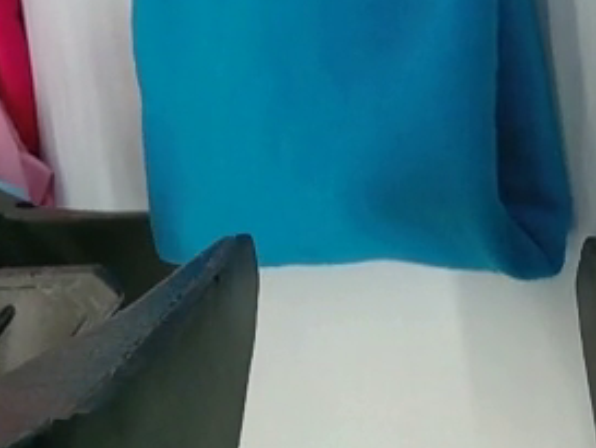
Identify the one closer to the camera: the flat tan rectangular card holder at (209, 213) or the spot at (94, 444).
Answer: Not in this picture.
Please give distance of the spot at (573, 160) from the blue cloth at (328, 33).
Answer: 6.4 centimetres.
